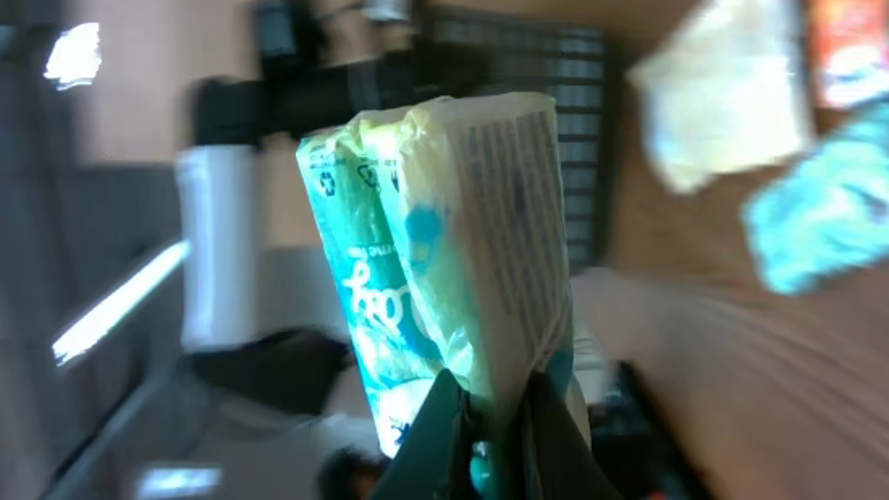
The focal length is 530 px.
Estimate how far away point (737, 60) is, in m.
0.393
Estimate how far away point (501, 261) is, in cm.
8.5
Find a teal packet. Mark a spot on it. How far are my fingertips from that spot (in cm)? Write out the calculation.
Where the fingertips would meet: pixel (510, 399), depth ≈ 9.5 cm
Teal packet: pixel (855, 209), depth ≈ 29.0 cm
Forward = object depth - fingertip depth = 29.0 - 9.5 = 19.5 cm
Right of the fingertips ≈ 19.2 cm
Down from the fingertips ≈ -3.3 cm
Straight-line distance = √(forward² + right² + down²) = √(19.5² + 19.2² + (-3.3)²) = 27.6 cm
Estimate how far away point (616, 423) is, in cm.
59.5
